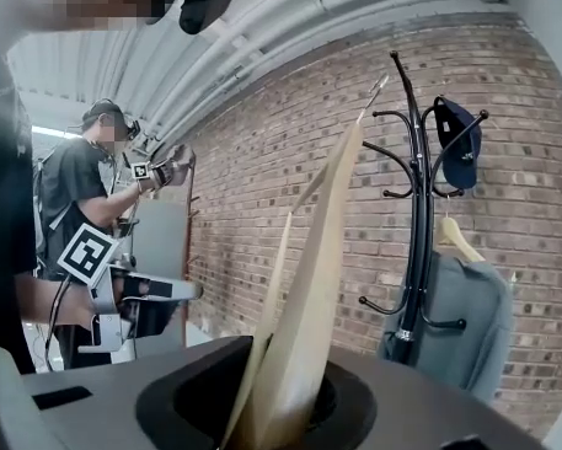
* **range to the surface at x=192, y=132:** 76.2 inches
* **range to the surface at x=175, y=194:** 77.0 inches
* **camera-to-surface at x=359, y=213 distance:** 31.3 inches
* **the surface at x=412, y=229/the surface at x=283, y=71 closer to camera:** the surface at x=412, y=229
